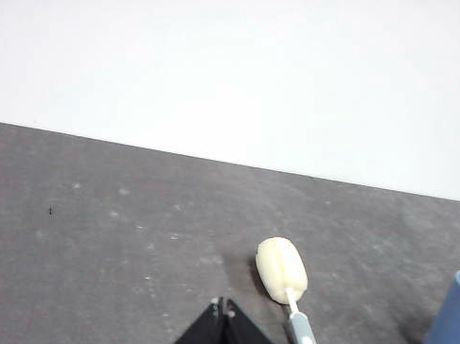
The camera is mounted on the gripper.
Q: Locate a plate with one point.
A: no plate in view
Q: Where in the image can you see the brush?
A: <284, 274>
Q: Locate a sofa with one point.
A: not in frame
